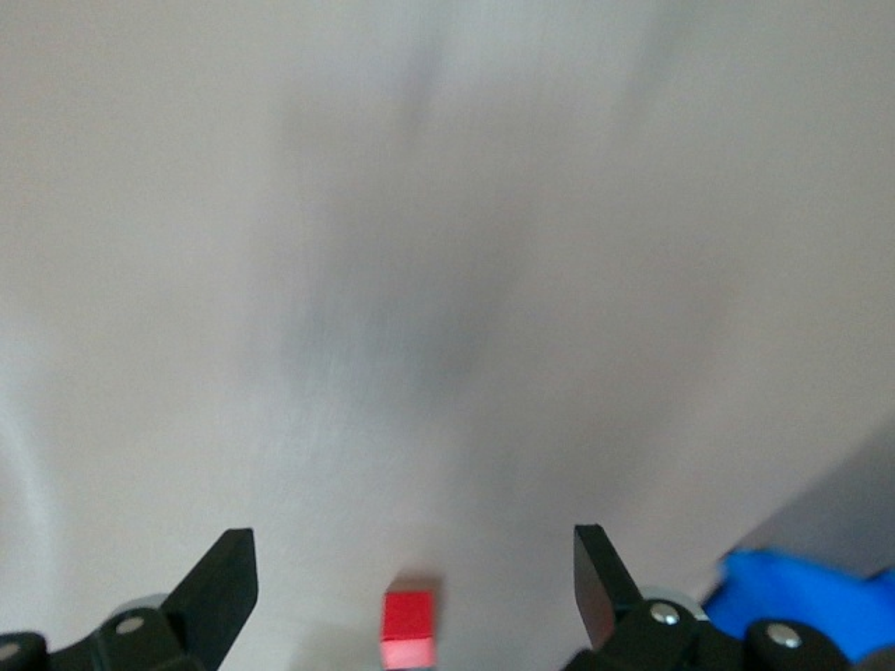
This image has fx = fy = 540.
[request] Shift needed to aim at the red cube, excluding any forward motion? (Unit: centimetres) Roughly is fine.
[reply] 2 cm left, 16 cm down
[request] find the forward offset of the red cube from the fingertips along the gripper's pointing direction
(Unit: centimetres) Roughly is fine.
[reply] 20 cm
